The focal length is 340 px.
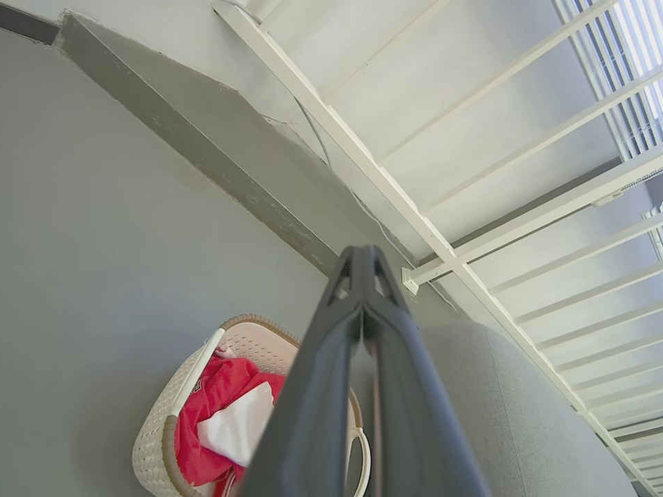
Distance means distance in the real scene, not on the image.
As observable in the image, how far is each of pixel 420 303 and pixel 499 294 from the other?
270 mm

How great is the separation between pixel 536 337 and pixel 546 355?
4.69 inches

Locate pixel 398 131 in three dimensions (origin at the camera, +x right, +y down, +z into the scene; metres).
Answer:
(0.202, -0.357, 0.994)

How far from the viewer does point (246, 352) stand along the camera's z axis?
1.743ft

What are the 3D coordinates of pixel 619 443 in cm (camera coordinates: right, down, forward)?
(143.4, 97.9, 155.0)

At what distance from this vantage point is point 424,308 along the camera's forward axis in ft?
3.500

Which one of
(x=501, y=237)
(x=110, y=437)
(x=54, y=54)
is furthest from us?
(x=501, y=237)

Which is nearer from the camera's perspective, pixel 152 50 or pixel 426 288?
pixel 152 50

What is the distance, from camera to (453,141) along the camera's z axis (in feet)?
3.178

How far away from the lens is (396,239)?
1148 millimetres

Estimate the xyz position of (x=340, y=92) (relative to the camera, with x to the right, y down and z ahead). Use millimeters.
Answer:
(19, -341, 716)

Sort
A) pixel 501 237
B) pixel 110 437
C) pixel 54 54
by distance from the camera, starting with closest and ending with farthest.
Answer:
pixel 110 437 → pixel 54 54 → pixel 501 237

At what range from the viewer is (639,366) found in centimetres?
120.9

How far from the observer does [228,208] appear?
73.6 cm

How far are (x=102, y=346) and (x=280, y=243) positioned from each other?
42.5 cm

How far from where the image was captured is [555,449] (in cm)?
54.0

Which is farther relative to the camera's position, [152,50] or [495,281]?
[495,281]

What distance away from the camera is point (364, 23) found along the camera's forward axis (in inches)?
30.82

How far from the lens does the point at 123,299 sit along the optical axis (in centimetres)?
49.7

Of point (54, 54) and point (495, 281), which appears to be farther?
point (495, 281)

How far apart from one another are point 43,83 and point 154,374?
0.507m

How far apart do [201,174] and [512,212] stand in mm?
927

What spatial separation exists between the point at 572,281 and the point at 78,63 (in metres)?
1.358
